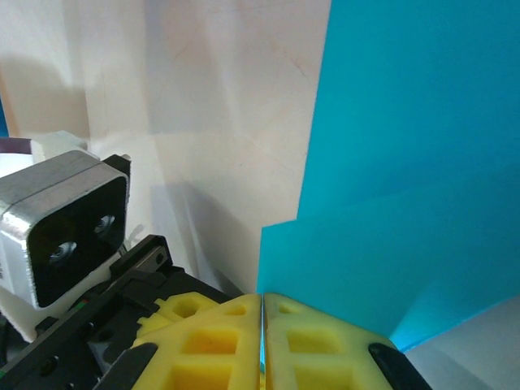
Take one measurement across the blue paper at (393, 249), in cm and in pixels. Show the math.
Physical span ≈ 3.3 cm
Edges: (381, 197), (416, 342)
Apparent span = √((416 - 381)² + (342 - 197)²) = 149 px
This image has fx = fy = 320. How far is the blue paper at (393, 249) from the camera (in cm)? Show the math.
Distance = focal length × physical span / apparent span = 320 × 3.3 / 149 = 7.1 cm
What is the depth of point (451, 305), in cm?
6.3
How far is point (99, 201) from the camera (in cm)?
11.3
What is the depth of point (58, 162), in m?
0.111
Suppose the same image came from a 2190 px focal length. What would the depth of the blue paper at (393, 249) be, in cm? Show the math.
Distance = focal length × physical span / apparent span = 2190 × 3.3 / 149 = 48.5 cm
